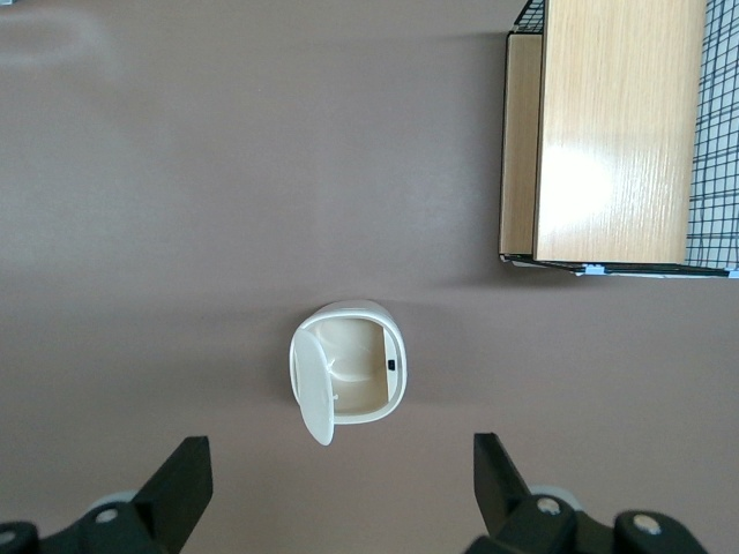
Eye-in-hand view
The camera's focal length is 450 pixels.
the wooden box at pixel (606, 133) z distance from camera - 45.8 centimeters.
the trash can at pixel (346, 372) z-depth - 64.3 centimeters.
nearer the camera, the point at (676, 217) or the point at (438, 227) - The point at (676, 217).
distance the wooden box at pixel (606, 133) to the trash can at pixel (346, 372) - 44.1 centimeters.
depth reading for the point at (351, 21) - 60.3 centimeters.
